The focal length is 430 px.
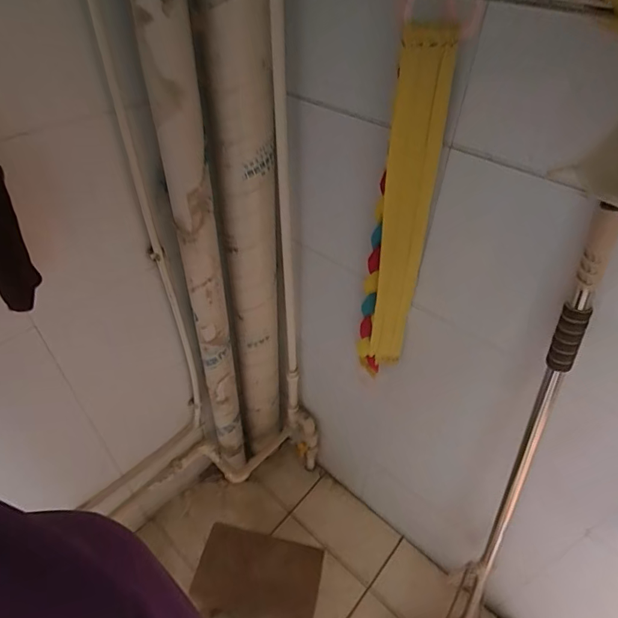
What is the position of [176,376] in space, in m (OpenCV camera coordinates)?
(-0.350, 0.177, 1.136)

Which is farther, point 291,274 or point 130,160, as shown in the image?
point 291,274

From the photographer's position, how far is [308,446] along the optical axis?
1.35 meters

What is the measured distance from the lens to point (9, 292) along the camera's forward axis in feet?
2.06

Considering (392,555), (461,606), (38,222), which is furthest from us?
(392,555)

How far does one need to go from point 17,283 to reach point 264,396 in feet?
2.52

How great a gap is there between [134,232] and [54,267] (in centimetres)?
20.4

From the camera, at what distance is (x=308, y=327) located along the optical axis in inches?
43.46

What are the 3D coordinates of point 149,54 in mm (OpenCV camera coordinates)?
(-244, -390, 659)

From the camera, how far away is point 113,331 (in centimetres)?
103.3

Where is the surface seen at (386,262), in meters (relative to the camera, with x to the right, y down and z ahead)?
(0.138, -0.083, 0.762)

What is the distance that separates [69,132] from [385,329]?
630mm

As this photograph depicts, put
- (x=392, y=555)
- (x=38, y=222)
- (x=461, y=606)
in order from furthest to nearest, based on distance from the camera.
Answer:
(x=392, y=555) > (x=461, y=606) > (x=38, y=222)

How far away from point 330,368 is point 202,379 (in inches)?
13.79

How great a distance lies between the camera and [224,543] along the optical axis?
1092 mm

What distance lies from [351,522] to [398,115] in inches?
47.23

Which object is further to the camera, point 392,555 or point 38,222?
point 392,555

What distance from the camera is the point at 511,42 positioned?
516 mm

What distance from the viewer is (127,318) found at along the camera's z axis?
1011mm

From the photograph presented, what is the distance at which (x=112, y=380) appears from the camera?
3.684 ft

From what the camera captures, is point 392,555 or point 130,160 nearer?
point 130,160

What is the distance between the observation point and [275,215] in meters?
0.90

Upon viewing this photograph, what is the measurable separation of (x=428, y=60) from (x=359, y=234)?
0.41 metres
